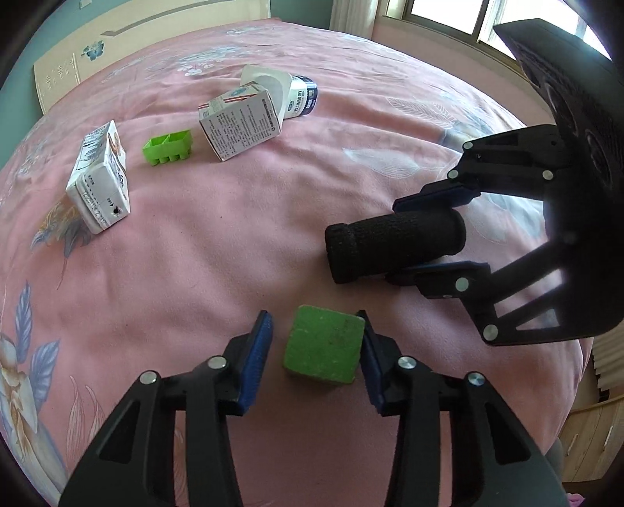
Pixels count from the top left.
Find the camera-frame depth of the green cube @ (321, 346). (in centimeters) 9.0 centimeters.
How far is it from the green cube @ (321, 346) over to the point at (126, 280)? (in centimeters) 12.7 centimeters.
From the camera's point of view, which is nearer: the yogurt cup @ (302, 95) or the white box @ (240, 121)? The white box.
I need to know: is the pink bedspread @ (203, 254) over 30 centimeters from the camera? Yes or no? No.
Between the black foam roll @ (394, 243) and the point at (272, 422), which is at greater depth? The black foam roll @ (394, 243).
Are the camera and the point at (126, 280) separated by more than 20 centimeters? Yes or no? No.
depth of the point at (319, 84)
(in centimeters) 26.4 centimeters.
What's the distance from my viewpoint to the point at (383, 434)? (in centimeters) 8.9 centimeters.
